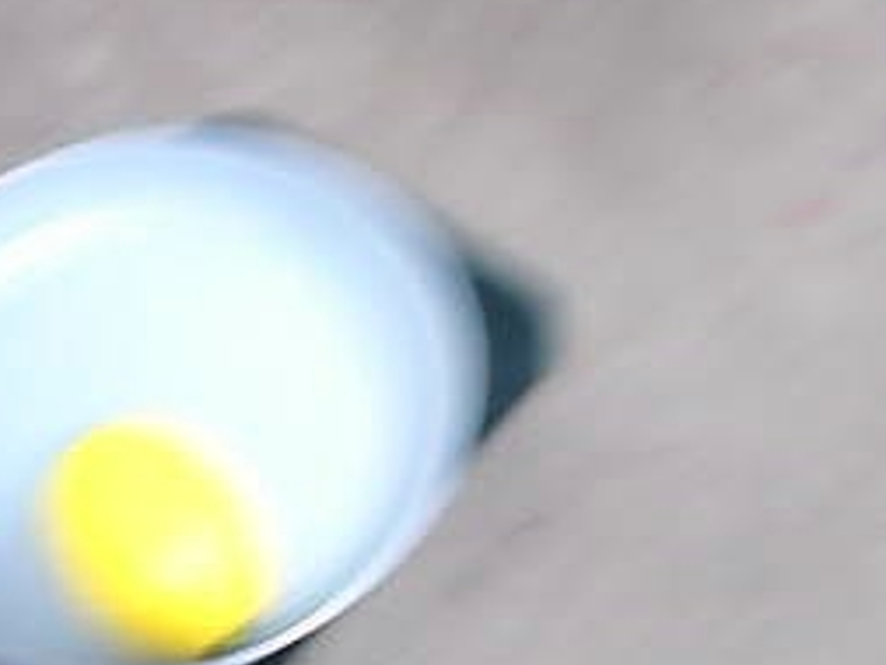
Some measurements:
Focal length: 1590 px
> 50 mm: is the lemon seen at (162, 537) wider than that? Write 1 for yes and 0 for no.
1
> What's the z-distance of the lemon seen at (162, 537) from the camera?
444 mm
